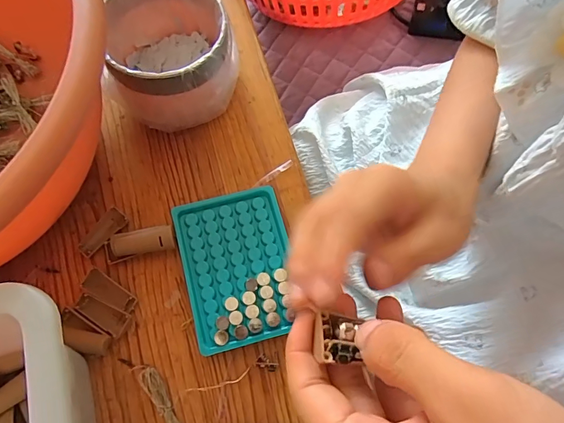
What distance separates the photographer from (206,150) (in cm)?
39.8

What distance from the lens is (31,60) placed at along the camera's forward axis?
1.331ft

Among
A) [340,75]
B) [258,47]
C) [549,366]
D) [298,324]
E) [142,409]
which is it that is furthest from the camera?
[340,75]

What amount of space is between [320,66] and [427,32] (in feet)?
0.483

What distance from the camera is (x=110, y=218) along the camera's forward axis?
36.3 centimetres

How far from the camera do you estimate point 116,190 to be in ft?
1.233

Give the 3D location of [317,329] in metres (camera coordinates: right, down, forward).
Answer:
(0.014, 0.048, 0.163)

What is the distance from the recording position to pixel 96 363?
319 millimetres

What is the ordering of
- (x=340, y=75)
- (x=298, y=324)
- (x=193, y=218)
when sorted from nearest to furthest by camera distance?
(x=298, y=324), (x=193, y=218), (x=340, y=75)

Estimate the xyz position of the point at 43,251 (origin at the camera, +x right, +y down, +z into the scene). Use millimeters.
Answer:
(-214, 36, 349)

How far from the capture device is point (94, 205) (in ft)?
1.232

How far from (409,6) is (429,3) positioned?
49 millimetres

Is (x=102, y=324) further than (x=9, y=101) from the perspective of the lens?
No

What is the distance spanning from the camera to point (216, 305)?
33.4 cm

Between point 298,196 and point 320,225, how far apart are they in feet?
0.678

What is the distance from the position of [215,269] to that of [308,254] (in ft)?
0.632

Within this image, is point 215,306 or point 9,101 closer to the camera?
point 215,306

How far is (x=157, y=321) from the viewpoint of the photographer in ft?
1.110

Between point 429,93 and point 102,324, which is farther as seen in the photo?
point 429,93

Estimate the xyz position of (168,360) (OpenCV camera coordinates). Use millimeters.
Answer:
(-95, 124, 327)

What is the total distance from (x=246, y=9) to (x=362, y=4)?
5.91 inches

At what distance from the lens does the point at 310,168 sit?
416 mm
